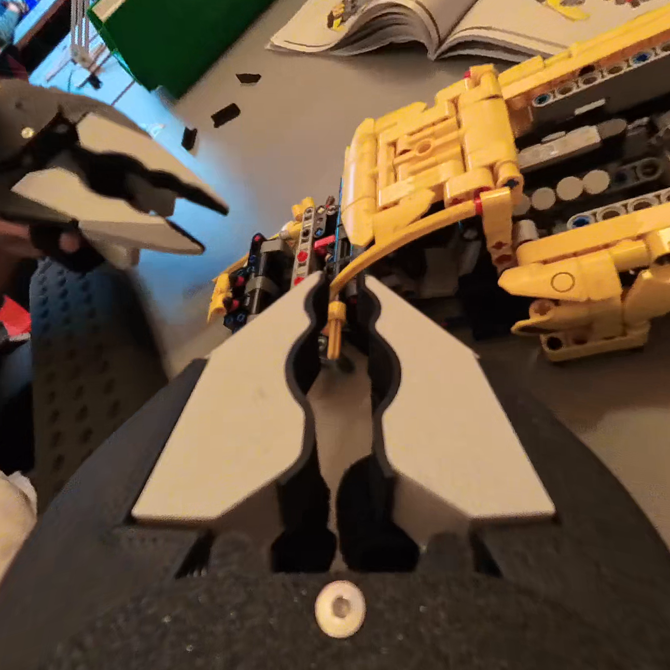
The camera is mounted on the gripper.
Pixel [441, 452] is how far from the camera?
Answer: Looks like 7.4 centimetres.
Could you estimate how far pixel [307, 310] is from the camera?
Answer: About 11.3 centimetres from the camera.
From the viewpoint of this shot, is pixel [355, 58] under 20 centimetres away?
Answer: No
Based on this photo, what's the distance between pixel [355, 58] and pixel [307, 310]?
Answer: Close to 31.7 centimetres.
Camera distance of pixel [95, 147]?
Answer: Pixel [95, 147] sits about 25.1 centimetres away.
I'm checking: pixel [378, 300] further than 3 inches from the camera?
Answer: Yes
